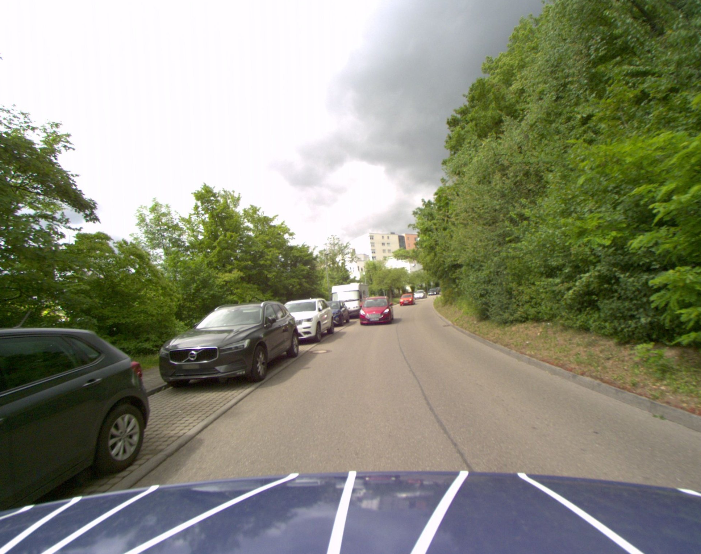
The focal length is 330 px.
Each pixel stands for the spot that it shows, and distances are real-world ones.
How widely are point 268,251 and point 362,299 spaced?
7.92 m

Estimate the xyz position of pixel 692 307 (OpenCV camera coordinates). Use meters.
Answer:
(3.68, 0.33, 3.50)

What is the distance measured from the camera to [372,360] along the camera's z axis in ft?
29.5

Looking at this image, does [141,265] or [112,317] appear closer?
[112,317]

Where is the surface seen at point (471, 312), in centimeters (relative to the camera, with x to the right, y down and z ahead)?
(563, 168, 1517)

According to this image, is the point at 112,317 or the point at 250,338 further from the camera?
the point at 112,317

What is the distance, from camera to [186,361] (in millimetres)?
5850

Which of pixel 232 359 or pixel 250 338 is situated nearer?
pixel 232 359

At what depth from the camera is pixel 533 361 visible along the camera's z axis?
6856mm

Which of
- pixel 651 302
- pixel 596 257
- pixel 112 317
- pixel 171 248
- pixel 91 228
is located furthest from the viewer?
pixel 171 248

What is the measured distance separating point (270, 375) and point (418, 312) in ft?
72.7

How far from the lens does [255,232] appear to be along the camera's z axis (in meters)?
25.6

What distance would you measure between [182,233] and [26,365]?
20.9 meters

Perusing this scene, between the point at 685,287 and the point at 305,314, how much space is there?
35.3 ft

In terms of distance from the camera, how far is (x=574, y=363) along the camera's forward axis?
234 inches

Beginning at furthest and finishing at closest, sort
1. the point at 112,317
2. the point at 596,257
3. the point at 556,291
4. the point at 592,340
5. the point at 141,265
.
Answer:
the point at 141,265
the point at 112,317
the point at 556,291
the point at 592,340
the point at 596,257

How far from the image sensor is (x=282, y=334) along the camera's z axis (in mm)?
8293

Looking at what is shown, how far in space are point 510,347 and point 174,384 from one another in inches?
305

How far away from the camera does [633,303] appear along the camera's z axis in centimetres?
499

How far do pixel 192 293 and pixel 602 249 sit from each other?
640 inches

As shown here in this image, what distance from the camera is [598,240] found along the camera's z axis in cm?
492

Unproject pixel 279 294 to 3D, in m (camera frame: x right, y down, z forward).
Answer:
(-5.19, 1.35, 23.99)

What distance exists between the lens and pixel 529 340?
8229mm
